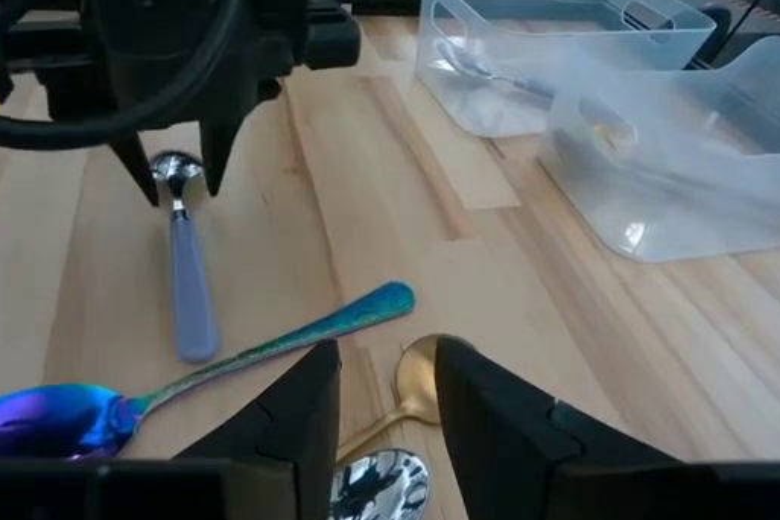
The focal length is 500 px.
Operator: To aim at the gold spoon at (403, 394), where should the TCP go, across and up or down?
Robot: Right: 14 mm, down: 73 mm.
Operator: Determine the left-right offset of the teal-handled iridescent spoon at (155, 399) from the fingertips.
Robot: Left: 92 mm.
Operator: Robot, how far forward along the approach axis is the gold spoon at (403, 394) from your fingertips?
Robot: 91 mm.
Operator: Do the fingers need to come up or go down in the wrist cam's view to aim at the teal-handled iridescent spoon at (155, 399)?
Robot: Down.
